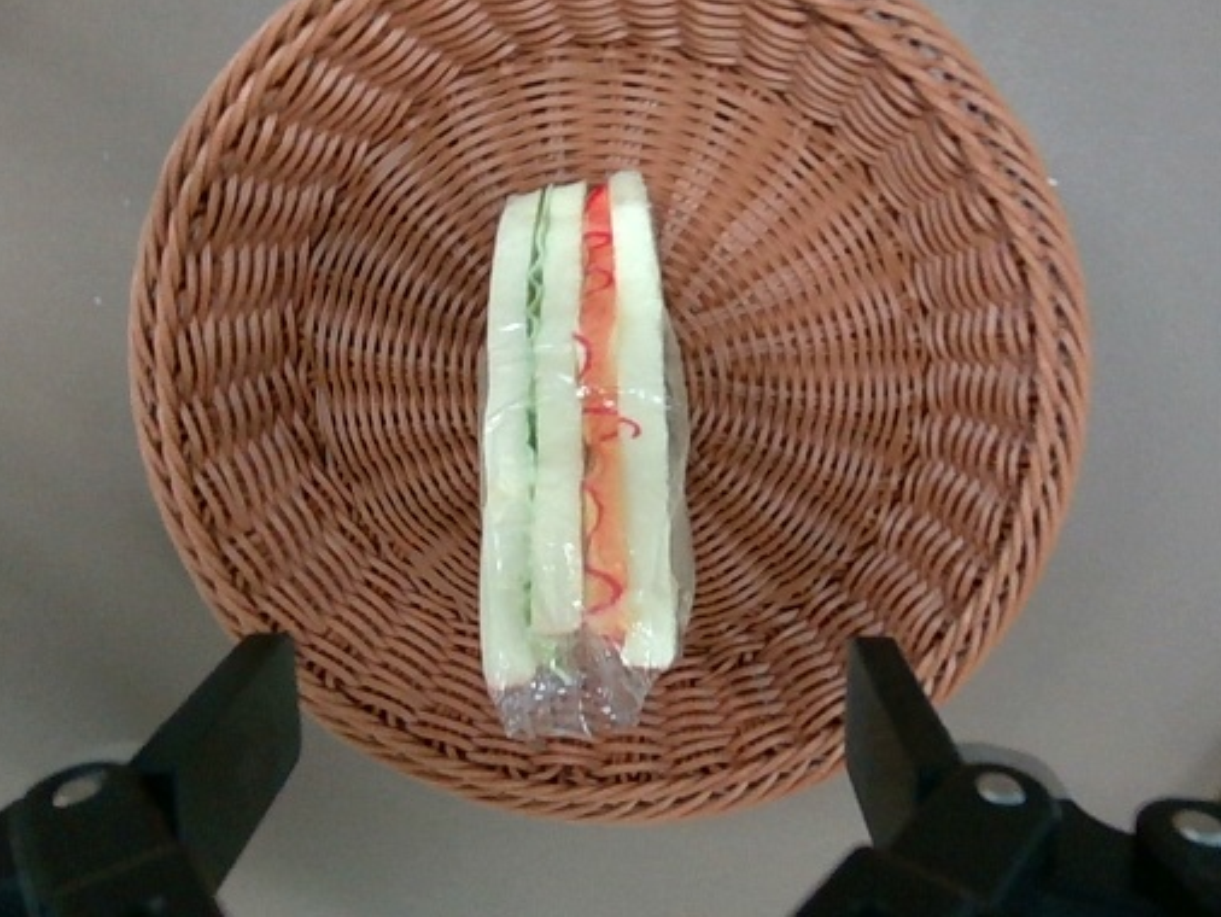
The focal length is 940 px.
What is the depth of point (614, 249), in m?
0.274
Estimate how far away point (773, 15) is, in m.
0.267
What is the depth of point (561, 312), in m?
0.265
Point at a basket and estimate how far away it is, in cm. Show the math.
Pixel: (874, 283)
Edge pixels: (131, 355), (1087, 355)
Span in pixels = 1087 - 131 = 956 px
Physical span ~ 28.8 cm
Distance = focal length * physical span / span in pixels = 940 * 28.8 / 956 = 28.3 cm
